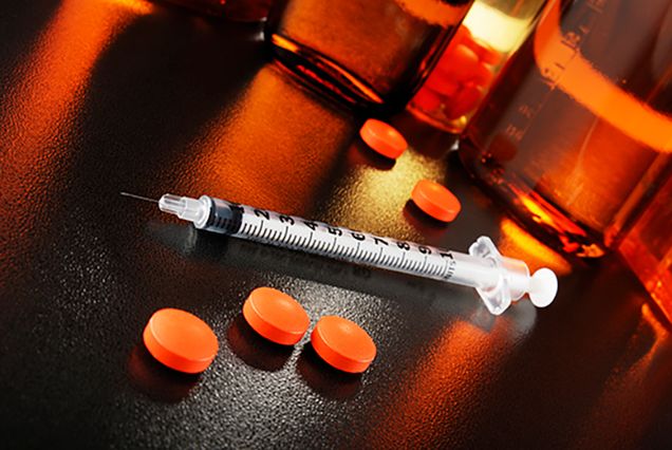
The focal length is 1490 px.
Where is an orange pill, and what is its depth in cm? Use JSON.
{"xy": [180, 340], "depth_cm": 30.8}
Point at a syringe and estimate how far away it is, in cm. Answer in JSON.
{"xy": [372, 249], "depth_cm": 37.5}
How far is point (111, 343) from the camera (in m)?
0.308
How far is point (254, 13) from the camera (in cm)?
48.2
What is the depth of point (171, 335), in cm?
30.8
